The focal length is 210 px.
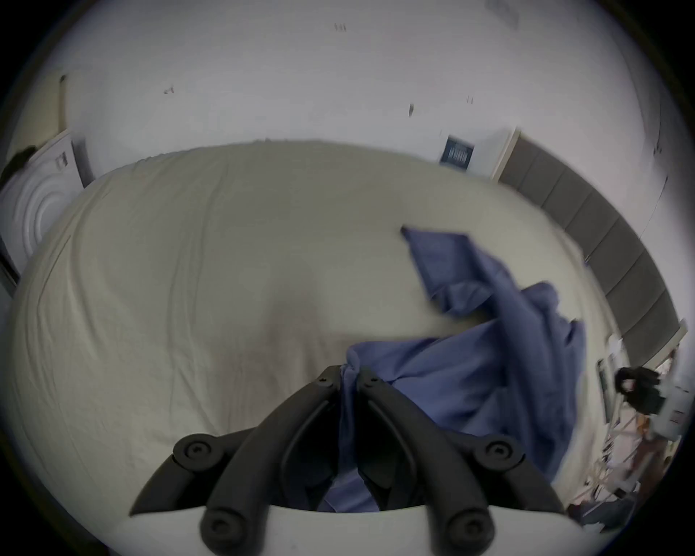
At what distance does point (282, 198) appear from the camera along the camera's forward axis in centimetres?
30.9

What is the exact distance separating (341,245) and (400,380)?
173 millimetres

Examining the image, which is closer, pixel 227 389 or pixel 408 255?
pixel 227 389

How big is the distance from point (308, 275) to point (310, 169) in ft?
1.027

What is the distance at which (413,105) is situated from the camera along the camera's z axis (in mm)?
617

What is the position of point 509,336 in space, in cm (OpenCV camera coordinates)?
(17.1, 6.1, 16.8)

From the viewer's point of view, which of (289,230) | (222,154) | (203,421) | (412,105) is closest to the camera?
(203,421)

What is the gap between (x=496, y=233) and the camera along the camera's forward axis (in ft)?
1.285

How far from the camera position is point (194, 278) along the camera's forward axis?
0.184 m

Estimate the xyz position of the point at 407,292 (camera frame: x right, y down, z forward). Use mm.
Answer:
(68, 16, 228)

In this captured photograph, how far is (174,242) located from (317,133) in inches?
27.33

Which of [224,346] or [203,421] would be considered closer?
[203,421]

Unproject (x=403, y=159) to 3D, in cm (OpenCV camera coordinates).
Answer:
(19.7, -42.0, 62.8)

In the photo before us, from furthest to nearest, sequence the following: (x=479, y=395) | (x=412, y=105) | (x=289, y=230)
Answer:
(x=412, y=105) > (x=289, y=230) > (x=479, y=395)

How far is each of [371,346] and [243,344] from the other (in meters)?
0.110

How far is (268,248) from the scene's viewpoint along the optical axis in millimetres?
232

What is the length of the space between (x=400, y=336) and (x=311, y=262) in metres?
0.124

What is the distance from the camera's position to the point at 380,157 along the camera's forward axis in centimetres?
58.4

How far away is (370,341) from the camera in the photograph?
16.8 centimetres

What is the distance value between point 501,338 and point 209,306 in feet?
1.001

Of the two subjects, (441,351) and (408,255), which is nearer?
(441,351)

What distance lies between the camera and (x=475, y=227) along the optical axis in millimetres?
377

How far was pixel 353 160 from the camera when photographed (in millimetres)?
507
